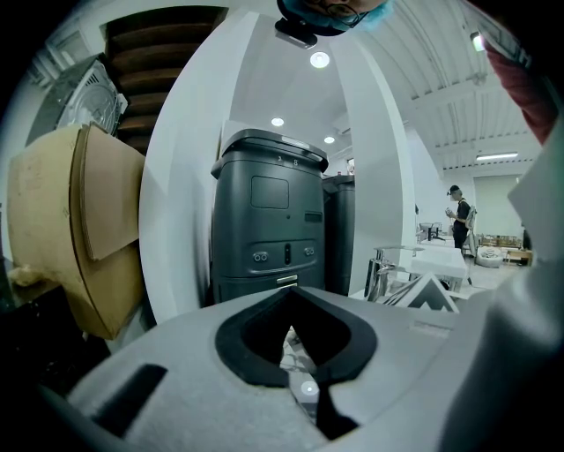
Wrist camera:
distance from camera to the spot at x=296, y=105?
a) 12 feet
b) 6 feet
a) 12 feet
Compare the spot at x=267, y=162 with the spot at x=295, y=130: which one is closer to the camera?
a) the spot at x=267, y=162
b) the spot at x=295, y=130
a) the spot at x=267, y=162
Need depth of the spot at x=339, y=163 from the camera.
a) 52 feet
b) 18 feet
c) 89 feet
d) 31 feet
b) 18 feet
How far off is the spot at x=264, y=100 from the spot at x=295, y=130?
a) 5 feet
b) 1 foot
c) 2 feet
d) 3 feet
a) 5 feet
How far back from the lens is the spot at x=377, y=229? No need to be exact.
2 feet
What's the as-the-crow-flies distance from the spot at x=267, y=162 to the spot at x=296, y=105?
a) 16 feet
b) 7 feet
c) 11 feet
a) 16 feet
